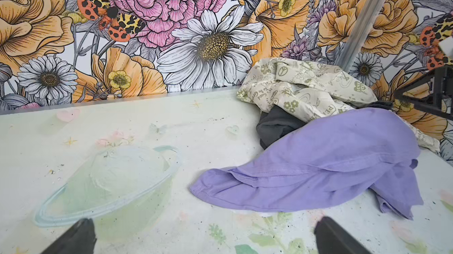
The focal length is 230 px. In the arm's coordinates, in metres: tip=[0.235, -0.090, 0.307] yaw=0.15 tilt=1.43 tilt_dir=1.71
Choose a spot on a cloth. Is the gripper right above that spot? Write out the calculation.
Cloth: pixel (328, 160)
Where the gripper would land: below the picture
Error right in the picture ≈ 0.276 m
Error up in the picture ≈ 0.268 m
Picture right, in the arm's axes = (cos(yaw), sin(yaw)) = (cos(0.15), sin(0.15)) = (0.989, 0.149)
Picture up, in the arm's axes = (-sin(yaw), cos(yaw)) = (-0.149, 0.989)
Move = error right · picture right + error up · picture up = 0.276 · (0.989, 0.149) + 0.268 · (-0.149, 0.989) = (0.233, 0.306) m
Target = tip + move = (0.235, -0.090) + (0.233, 0.306) = (0.468, 0.216) m
Length of the move = √(0.233² + 0.306²) = 0.385 m
Lined up (within 0.02 m)? 0.385 ≥ 0.02, so no
